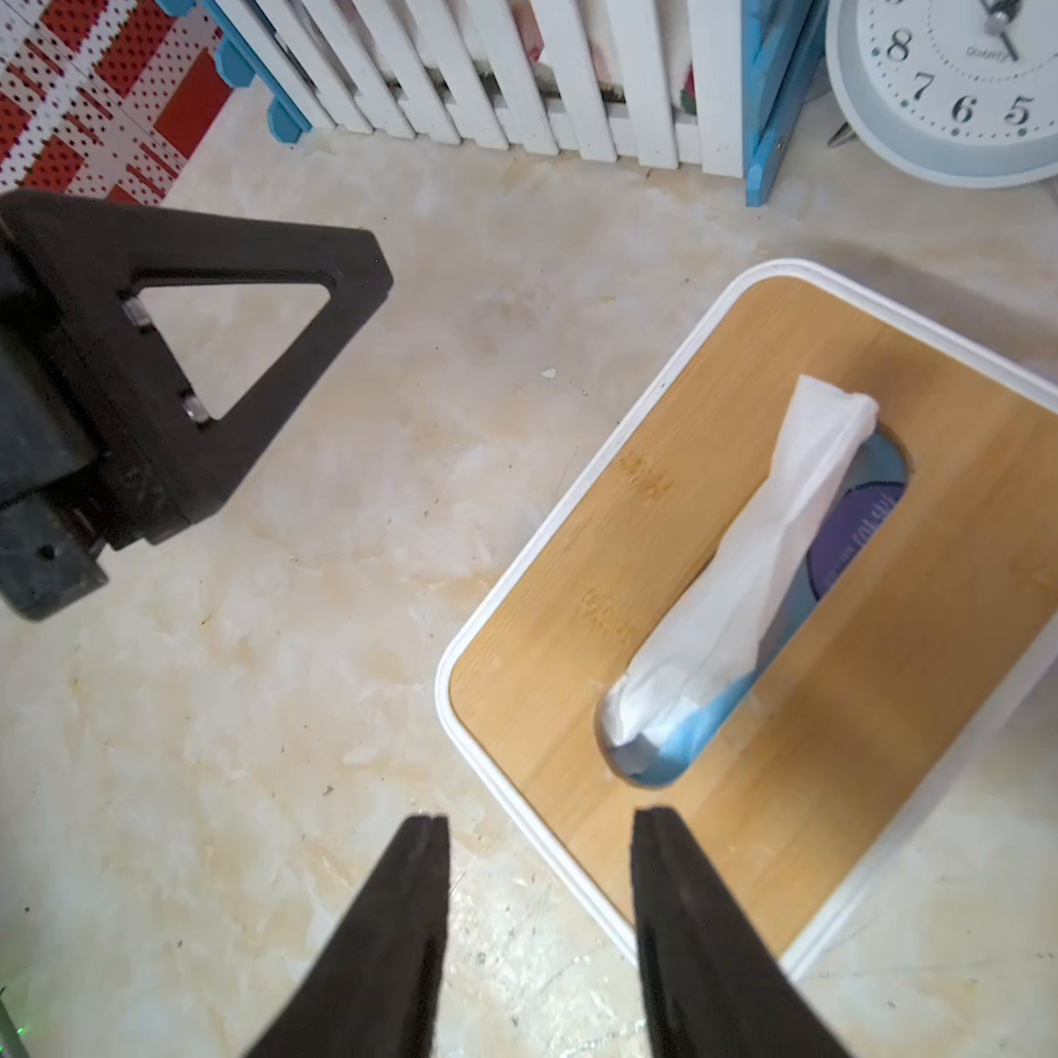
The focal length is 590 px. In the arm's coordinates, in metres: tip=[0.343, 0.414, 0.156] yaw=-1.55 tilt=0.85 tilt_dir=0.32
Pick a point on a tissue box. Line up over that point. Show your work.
Tissue box: at (964, 567)
Spot straight below the gripper: (627, 807)
Error right in the picture ~ 0.093 m
Error up in the picture ~ 0.059 m
Picture right, in the arm's axes = (cos(yaw), sin(yaw)) = (cos(-1.55), sin(-1.55)) = (0.021, -1.000)
Picture up, in the arm's axes = (-sin(yaw), cos(yaw)) = (1.000, 0.021)
Move = error right * picture right + error up * picture up = 0.093 * (0.021, -1.000) + 0.059 * (1.000, 0.021) = (0.061, -0.092) m
Target = tip + move = (0.343, 0.414) + (0.061, -0.092) = (0.404, 0.322) m
Distance to move = sqrt(0.061**2 + (-0.092)**2) = 0.110 m
Lined up before moving (within 0.02 m)? 0.110 >= 0.02, so no
